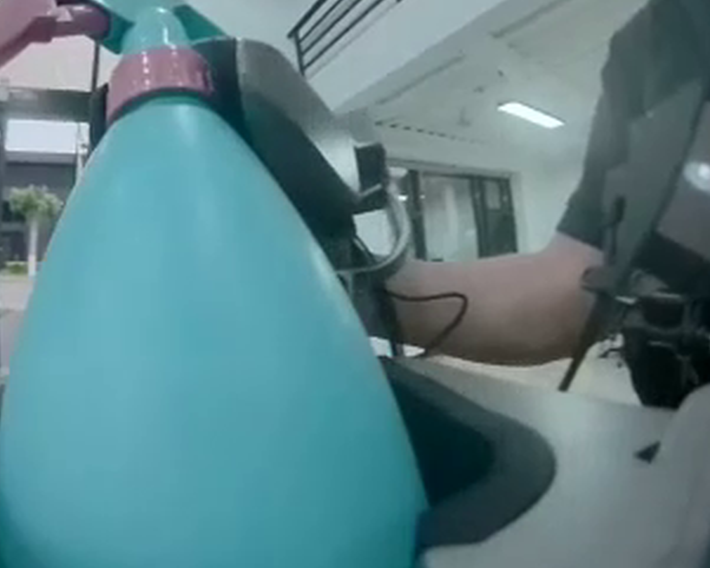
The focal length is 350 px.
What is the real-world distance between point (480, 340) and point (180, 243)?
31.1cm

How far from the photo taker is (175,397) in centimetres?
4.6

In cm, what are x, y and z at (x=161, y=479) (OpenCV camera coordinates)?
(-2.4, 2.9, 4.4)

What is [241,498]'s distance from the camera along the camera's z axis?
48 mm

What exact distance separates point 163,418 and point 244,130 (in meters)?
0.087

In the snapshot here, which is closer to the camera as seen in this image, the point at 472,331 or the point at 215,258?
the point at 215,258

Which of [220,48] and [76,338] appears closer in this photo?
[76,338]

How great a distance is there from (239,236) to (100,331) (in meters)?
0.029

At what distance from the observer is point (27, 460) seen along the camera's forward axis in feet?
0.123

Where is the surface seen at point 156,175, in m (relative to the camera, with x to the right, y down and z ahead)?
(-0.037, -0.020, 0.058)

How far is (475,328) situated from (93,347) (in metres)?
0.315

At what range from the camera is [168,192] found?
58 millimetres

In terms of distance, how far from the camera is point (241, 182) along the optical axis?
0.225 ft

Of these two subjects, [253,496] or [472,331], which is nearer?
[253,496]

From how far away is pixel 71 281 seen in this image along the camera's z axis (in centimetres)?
4.7

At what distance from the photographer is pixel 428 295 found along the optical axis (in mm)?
308

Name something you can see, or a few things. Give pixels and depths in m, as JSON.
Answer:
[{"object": "pink collar", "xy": [159, 69], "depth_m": 0.074}]

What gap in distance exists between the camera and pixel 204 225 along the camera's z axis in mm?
58
